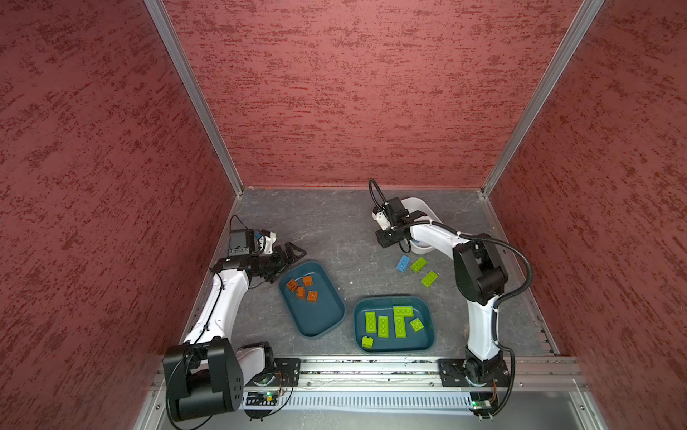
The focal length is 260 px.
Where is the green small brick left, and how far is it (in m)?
(366, 342), 0.788 m
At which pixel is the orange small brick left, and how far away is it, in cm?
(293, 286), 90.4 cm
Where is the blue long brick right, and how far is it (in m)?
(404, 260), 1.002 m
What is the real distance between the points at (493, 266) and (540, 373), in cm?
47.8
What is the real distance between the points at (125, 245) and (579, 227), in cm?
124.6
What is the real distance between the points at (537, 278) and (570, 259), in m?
0.17
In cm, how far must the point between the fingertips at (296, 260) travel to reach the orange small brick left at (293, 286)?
12.4
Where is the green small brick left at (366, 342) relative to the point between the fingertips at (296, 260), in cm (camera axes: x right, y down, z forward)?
22.4, 23.8, -4.9
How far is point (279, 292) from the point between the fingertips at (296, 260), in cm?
12.4
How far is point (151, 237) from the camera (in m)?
0.73
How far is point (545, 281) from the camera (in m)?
0.91
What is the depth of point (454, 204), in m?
1.20
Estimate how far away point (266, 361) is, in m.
0.67
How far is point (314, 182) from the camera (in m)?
1.27
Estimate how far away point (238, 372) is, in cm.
44.4
